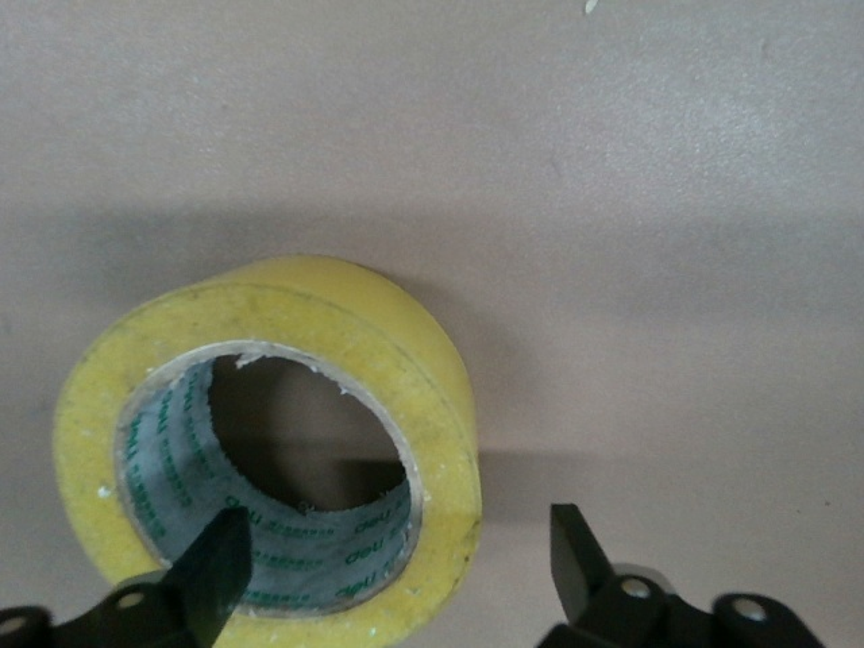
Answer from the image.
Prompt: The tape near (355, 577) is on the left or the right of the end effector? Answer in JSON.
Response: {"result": "left"}

